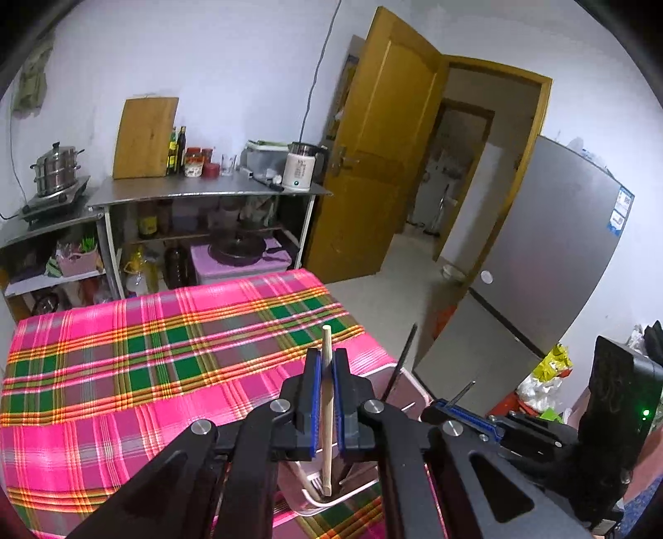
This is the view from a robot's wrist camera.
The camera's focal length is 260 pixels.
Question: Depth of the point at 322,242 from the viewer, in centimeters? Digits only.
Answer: 162.7

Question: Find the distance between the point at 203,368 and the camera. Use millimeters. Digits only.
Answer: 343

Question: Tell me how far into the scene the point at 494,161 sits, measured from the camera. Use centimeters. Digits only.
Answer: 205.5

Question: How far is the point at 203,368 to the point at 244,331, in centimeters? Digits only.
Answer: 11.0

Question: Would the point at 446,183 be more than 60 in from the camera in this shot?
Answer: yes

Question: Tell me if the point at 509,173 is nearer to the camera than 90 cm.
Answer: no

